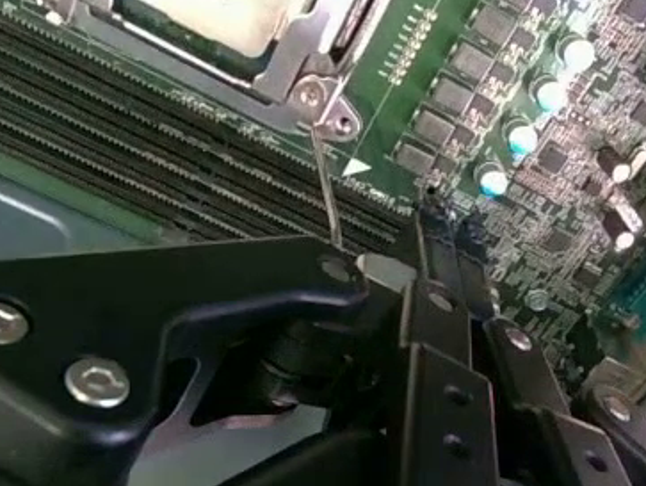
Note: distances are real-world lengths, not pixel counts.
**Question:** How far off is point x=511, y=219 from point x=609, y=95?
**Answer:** About 45 mm apart.

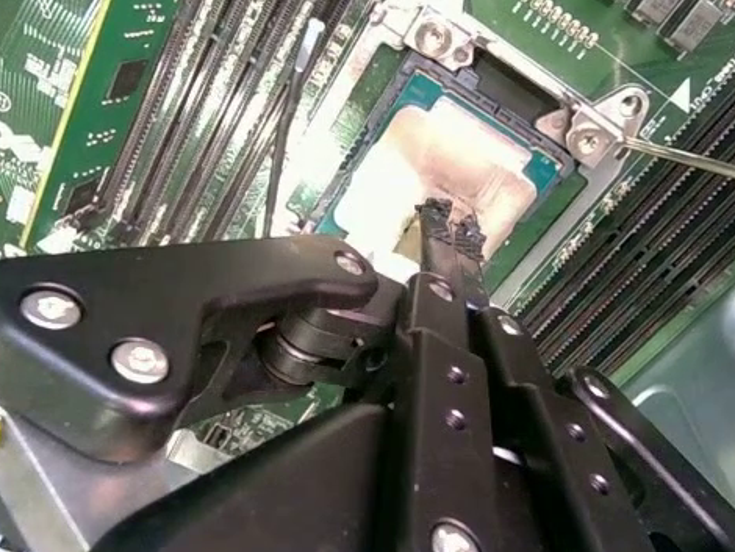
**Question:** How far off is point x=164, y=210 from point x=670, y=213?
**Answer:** About 138 mm apart.

